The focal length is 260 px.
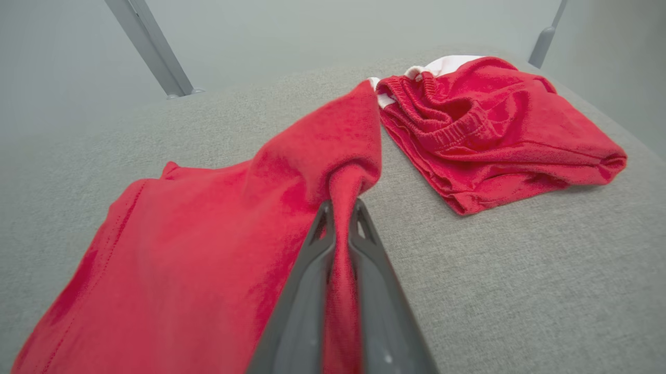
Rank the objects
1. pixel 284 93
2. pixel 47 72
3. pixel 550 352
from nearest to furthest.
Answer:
pixel 550 352 → pixel 284 93 → pixel 47 72

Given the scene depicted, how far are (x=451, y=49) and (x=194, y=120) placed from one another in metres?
0.367

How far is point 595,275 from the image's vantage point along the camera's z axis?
0.155 metres

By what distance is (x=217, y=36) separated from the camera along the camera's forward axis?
0.571 m

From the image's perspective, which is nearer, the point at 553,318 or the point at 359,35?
the point at 553,318

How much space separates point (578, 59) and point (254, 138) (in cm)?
89.2

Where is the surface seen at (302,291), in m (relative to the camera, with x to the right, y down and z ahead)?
(-0.007, 0.027, 0.065)

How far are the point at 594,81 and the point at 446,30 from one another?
0.423m

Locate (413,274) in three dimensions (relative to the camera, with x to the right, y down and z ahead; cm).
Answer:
(5.3, 5.8, 16.6)

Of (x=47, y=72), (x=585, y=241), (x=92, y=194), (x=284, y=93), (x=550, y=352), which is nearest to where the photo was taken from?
(x=550, y=352)

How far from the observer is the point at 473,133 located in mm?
187

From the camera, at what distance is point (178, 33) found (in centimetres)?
55.5

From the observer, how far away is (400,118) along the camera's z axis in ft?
0.754

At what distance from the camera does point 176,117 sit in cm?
32.0

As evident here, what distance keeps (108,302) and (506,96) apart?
321 millimetres

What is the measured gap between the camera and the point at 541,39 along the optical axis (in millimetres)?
678

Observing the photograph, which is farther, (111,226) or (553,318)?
(111,226)

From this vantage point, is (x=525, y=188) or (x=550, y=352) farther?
(x=525, y=188)

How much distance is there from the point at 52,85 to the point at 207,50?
0.396m

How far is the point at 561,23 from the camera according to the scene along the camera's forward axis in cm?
66.4

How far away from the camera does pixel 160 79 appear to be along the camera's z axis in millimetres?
623

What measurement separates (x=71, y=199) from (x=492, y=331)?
367 mm

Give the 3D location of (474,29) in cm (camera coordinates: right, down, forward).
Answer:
(35.9, -39.3, 63.5)
